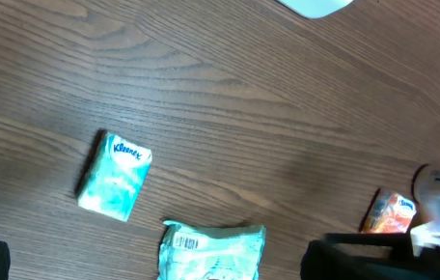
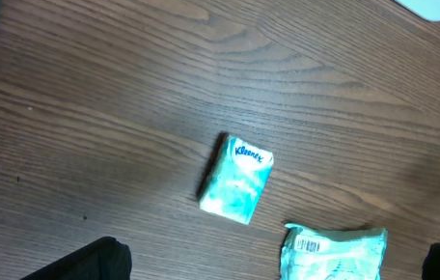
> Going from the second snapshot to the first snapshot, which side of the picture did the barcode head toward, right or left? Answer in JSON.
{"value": "left"}
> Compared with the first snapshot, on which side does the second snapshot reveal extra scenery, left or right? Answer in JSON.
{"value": "left"}
